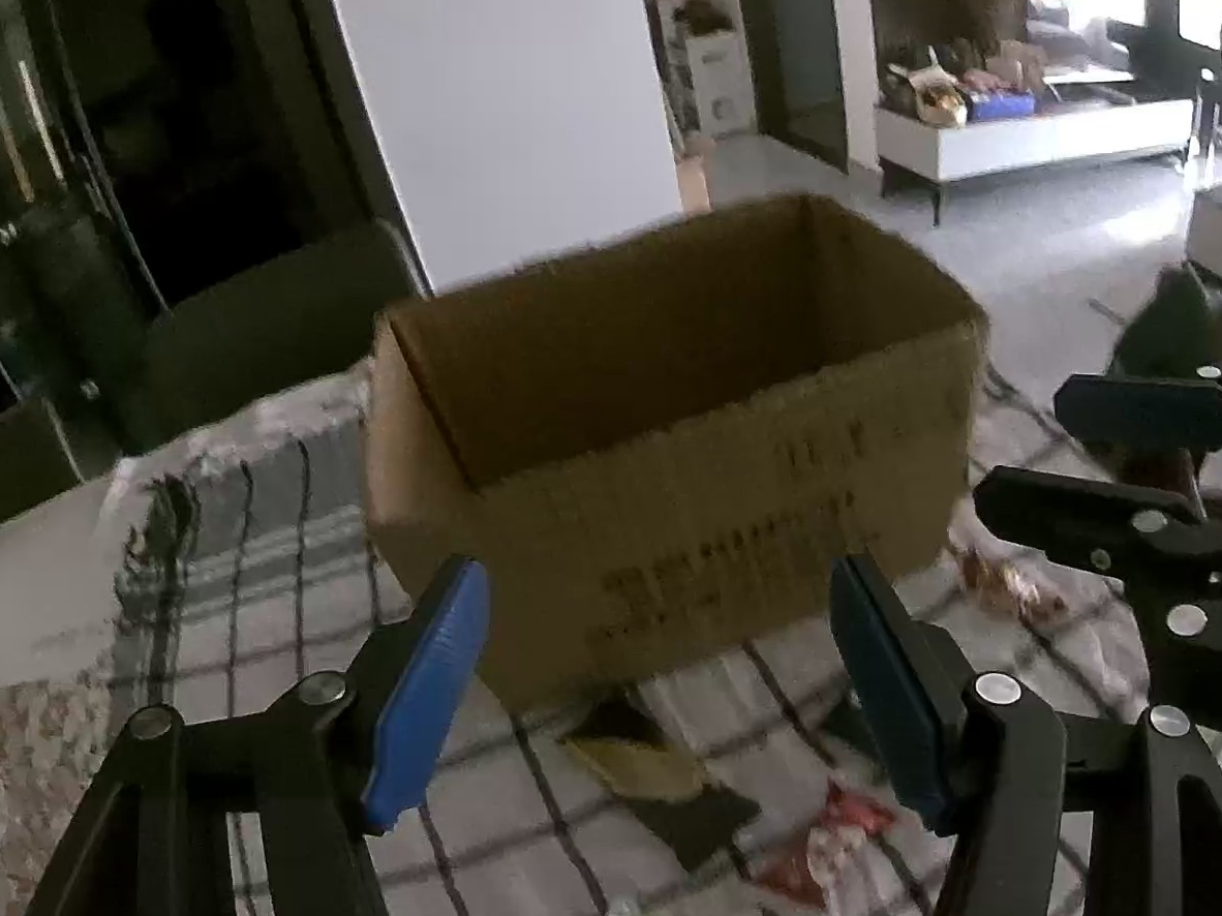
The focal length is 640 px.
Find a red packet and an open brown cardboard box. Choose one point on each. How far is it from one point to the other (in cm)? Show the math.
Red packet: at (822, 836), depth ≈ 19.4 cm
Open brown cardboard box: at (667, 444), depth ≈ 19.1 cm
Gap across the image ≈ 16.3 cm
Depth gap = 19.4 - 19.1 = 0.3 cm
Total distance = √(gap across the image² + depth gap²) = √(16.3² + 0.3²) = 16.3 cm
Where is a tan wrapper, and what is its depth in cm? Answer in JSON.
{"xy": [636, 764], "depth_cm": 23.8}
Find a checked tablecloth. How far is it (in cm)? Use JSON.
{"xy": [253, 630], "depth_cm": 33.6}
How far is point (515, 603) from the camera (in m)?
0.218
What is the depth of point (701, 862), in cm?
20.7
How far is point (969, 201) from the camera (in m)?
2.268
